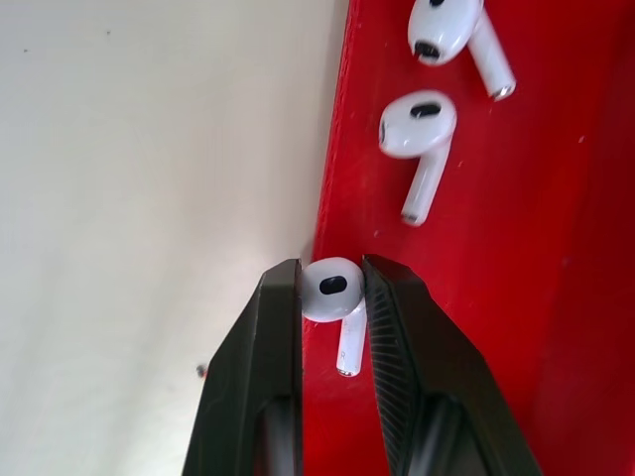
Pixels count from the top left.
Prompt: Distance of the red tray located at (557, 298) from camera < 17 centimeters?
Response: yes

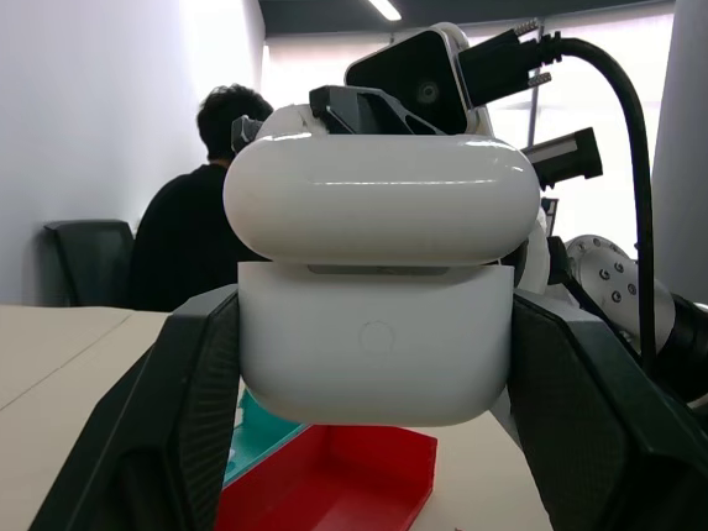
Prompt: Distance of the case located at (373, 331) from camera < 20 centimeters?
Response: yes

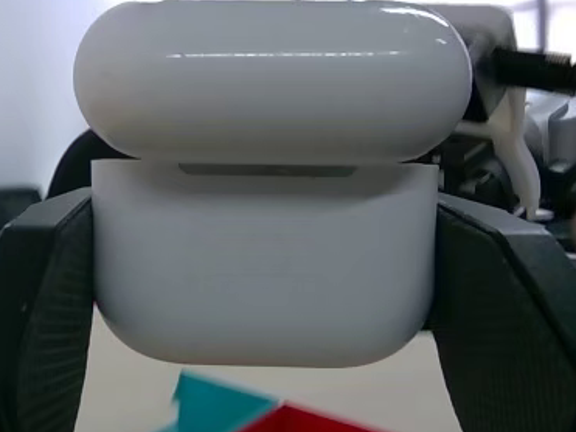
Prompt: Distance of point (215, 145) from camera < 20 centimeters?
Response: yes

